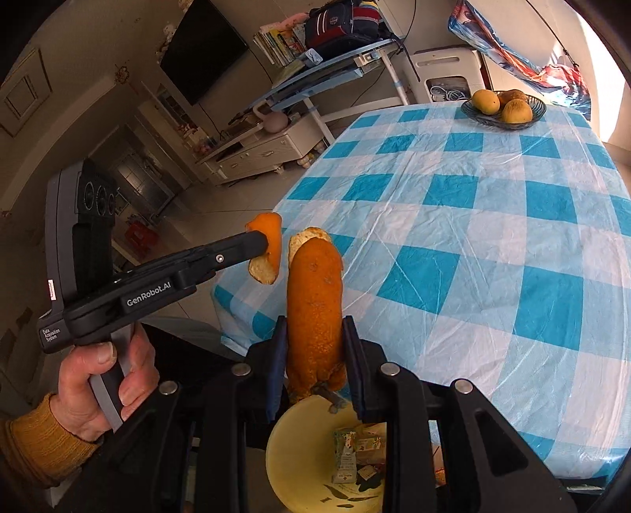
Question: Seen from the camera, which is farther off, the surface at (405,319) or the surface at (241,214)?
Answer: the surface at (241,214)

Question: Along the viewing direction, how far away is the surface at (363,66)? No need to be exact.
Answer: 713 mm

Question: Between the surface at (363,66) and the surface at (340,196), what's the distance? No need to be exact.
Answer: 824 mm

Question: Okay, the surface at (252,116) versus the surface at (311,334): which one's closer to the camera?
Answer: the surface at (311,334)

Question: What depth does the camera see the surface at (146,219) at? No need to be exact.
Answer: 3905 mm

